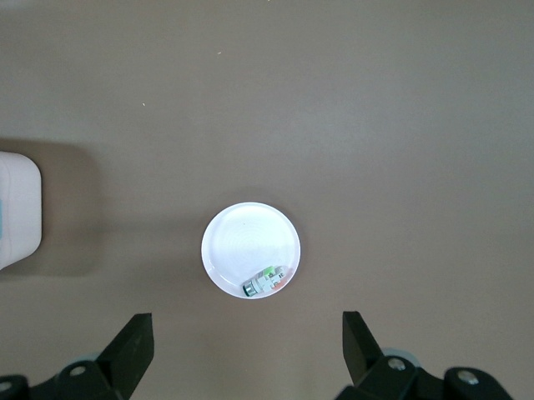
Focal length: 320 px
[request] Teleop here, how wide is the pink plate seen at (243, 237) so I can set the jaws?
[reply] 187 millimetres.
[request] In this picture, how far from the camera is the pink plate seen at (243, 237)?
[reply] 613 millimetres.
